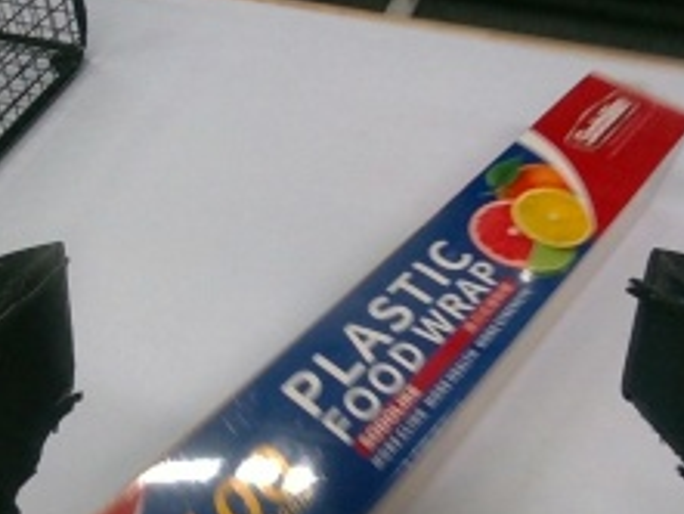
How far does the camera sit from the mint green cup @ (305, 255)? not in this picture
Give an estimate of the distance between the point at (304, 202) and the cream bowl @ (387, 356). not in view
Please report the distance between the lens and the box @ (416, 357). 20.8 cm
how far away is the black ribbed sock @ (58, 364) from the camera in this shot no black ribbed sock in this image
